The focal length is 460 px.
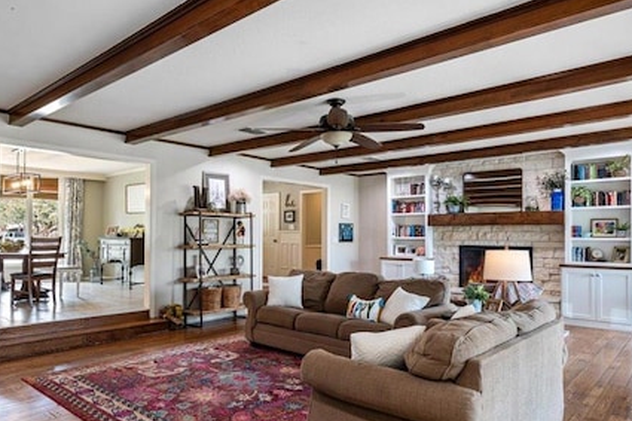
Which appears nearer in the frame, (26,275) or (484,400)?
(484,400)

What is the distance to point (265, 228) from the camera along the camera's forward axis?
437 inches

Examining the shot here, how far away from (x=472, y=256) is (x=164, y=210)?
5201mm

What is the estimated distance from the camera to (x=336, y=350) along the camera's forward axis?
14.5 feet

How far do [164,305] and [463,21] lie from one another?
16.7ft

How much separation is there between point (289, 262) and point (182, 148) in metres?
4.62

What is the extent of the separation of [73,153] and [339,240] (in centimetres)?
530

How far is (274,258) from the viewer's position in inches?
428

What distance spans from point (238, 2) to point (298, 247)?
824 centimetres

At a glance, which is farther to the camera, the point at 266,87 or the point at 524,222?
the point at 524,222

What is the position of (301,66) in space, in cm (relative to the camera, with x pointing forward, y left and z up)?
(376, 13, 113)

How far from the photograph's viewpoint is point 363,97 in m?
4.64

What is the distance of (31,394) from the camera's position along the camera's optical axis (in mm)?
3562

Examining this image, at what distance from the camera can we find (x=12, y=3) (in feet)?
8.82

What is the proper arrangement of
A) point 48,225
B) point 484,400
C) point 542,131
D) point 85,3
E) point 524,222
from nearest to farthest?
point 484,400 < point 85,3 < point 542,131 < point 524,222 < point 48,225

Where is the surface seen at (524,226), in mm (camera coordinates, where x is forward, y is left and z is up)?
(7641, -3342, -284)

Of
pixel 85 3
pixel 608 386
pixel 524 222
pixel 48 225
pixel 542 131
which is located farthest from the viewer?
pixel 48 225

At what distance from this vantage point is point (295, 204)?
10.6 metres

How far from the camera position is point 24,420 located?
3.06m

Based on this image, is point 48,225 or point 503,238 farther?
point 48,225

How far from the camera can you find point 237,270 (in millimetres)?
7243

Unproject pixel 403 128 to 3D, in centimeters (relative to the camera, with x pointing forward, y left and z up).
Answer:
(457, -84, 77)

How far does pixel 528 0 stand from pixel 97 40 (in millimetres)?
2738
